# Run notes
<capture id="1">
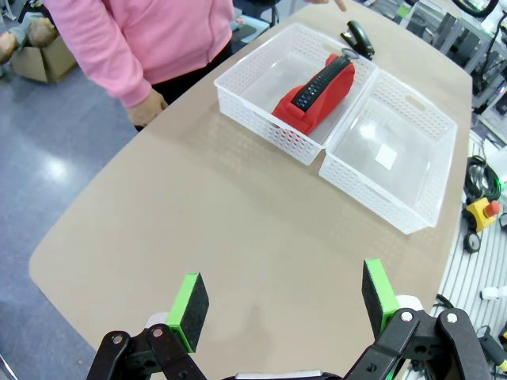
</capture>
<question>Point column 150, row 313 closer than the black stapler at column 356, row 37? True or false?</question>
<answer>true</answer>
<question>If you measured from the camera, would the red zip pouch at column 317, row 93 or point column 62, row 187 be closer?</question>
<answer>The red zip pouch at column 317, row 93 is nearer.</answer>
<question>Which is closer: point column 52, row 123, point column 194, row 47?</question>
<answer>Point column 194, row 47 is nearer.</answer>
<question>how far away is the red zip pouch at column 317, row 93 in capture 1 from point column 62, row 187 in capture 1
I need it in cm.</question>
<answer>That's roughly 149.2 centimeters.</answer>
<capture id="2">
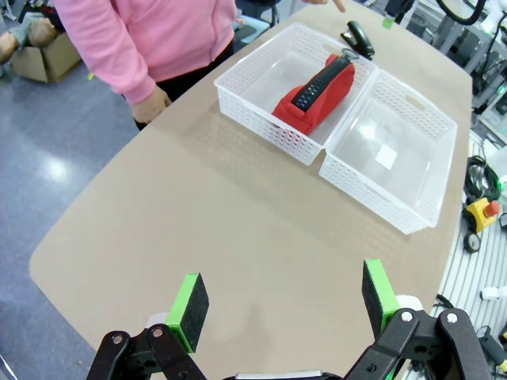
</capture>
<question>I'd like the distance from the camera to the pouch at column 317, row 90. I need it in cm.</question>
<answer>Looks like 43.6 centimeters.</answer>
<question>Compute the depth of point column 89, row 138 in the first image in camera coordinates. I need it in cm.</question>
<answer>Point column 89, row 138 in the first image sits about 149.8 centimeters away.</answer>
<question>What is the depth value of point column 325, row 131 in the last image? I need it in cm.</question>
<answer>The camera is 52.8 centimeters from point column 325, row 131 in the last image.</answer>
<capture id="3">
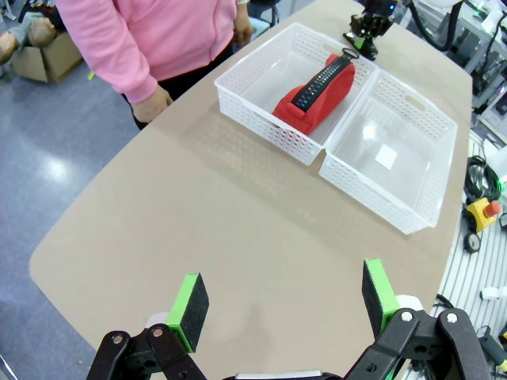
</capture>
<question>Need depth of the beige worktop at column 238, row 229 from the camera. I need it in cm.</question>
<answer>Roughly 42.7 centimeters.</answer>
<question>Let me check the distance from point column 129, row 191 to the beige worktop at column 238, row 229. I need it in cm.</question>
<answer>Roughly 18.5 centimeters in a straight line.</answer>
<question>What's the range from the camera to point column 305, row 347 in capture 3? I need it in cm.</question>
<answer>Roughly 36.3 centimeters from the viewpoint.</answer>
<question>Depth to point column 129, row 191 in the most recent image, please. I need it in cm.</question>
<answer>It's about 43.1 centimeters away.</answer>
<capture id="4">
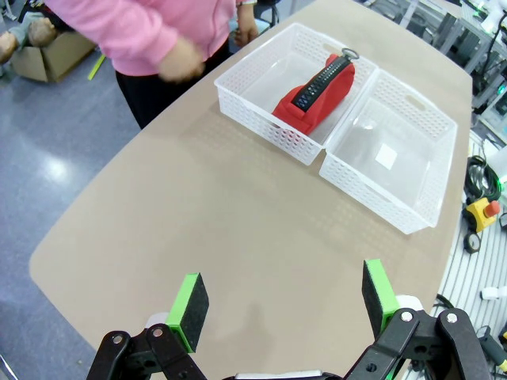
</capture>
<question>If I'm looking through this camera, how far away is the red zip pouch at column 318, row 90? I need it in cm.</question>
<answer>Roughly 43.7 centimeters.</answer>
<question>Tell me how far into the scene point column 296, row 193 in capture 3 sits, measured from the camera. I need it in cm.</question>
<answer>The depth is 46.5 centimeters.</answer>
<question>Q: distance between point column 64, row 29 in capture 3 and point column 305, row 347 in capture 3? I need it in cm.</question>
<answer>approx 224.2 centimeters</answer>
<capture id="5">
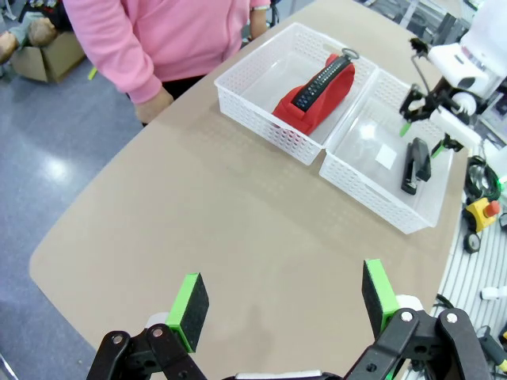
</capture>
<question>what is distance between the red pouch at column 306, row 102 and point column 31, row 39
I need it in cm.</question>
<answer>~200.6 centimeters</answer>
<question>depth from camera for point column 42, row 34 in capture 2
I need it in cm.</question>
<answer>Maybe 129.1 centimeters.</answer>
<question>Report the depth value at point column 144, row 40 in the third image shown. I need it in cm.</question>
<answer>Roughly 51.5 centimeters from the viewpoint.</answer>
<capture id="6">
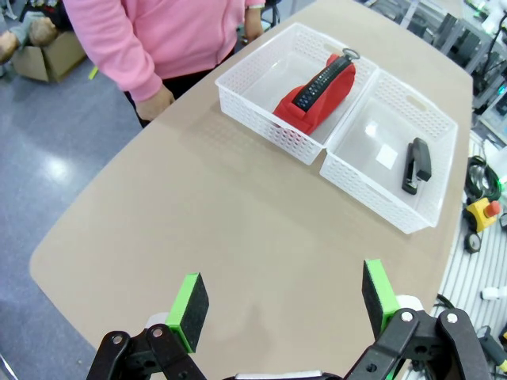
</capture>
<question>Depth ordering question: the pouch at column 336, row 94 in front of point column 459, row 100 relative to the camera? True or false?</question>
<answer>true</answer>
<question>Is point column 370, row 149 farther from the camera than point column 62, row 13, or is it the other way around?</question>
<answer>The more distant is point column 62, row 13.</answer>
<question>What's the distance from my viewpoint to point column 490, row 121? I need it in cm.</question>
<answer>About 197.2 centimeters.</answer>
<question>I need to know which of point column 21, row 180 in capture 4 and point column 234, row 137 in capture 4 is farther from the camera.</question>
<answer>Point column 21, row 180 in capture 4 is further.</answer>
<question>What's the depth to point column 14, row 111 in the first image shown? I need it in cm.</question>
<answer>Point column 14, row 111 in the first image shown sits about 154.2 centimeters away.</answer>
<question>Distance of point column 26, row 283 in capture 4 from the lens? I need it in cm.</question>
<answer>About 110.3 centimeters from the camera.</answer>
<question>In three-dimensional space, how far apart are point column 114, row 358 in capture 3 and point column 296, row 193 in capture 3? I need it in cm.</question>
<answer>approx 40.8 centimeters</answer>
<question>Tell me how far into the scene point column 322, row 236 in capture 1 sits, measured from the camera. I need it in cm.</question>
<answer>44.0 centimeters or so.</answer>
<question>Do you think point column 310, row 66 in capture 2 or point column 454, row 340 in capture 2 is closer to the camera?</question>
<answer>I'd say point column 454, row 340 in capture 2.</answer>
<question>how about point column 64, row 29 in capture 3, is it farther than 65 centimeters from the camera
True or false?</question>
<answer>true</answer>
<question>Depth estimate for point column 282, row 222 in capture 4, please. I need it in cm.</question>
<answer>Its depth is about 44.1 centimeters.</answer>
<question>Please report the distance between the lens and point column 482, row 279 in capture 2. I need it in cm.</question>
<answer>58.1 centimeters.</answer>
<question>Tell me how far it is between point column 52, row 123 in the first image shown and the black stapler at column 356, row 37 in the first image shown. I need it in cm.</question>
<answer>It comes to 181.7 centimeters.</answer>
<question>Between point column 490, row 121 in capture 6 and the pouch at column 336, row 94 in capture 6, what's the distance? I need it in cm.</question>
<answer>It comes to 256.9 centimeters.</answer>
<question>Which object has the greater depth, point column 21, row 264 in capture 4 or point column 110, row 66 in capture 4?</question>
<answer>Point column 110, row 66 in capture 4 lies farther out.</answer>
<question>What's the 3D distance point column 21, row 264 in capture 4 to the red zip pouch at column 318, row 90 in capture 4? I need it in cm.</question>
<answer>About 160.9 centimeters.</answer>
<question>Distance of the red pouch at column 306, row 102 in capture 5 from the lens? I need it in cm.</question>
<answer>The red pouch at column 306, row 102 in capture 5 sits about 43.2 centimeters away.</answer>
